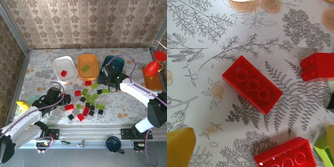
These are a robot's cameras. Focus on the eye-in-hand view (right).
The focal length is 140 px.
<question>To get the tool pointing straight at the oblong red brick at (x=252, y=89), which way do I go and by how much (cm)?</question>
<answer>0.8 centimeters left / 0.1 centimeters up</answer>
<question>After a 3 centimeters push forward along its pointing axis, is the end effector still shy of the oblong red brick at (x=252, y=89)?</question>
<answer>yes</answer>
